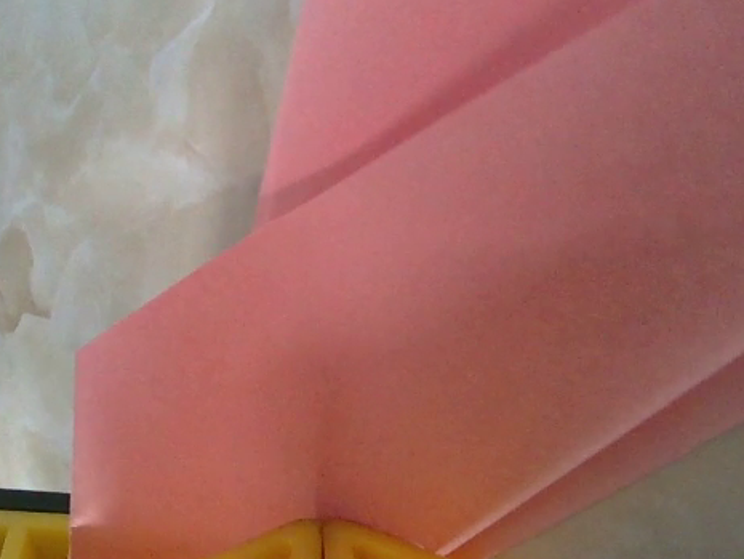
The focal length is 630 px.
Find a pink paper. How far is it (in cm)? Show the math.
Pixel: (423, 346)
Endpoints: (383, 155), (576, 468)
Size in pixels = √((576 - 383)² + (468 - 155)²) = 368 px
Real size ≈ 4.2 cm
Distance from the camera = focal length × real size / size in pixels = 630 × 4.2 / 368 = 7.2 cm
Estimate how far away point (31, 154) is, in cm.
15.6
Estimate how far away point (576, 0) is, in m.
0.061
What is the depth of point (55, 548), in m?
0.113
